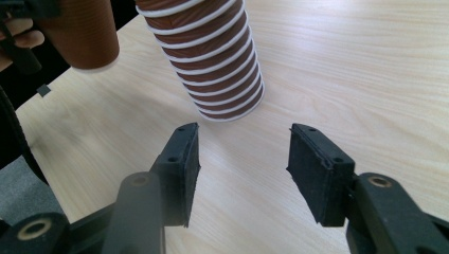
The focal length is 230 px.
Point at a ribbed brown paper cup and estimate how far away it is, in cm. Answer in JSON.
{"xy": [201, 31], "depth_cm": 17.7}
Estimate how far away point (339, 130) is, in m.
0.21
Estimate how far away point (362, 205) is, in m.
0.06
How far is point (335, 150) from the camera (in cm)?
7.8
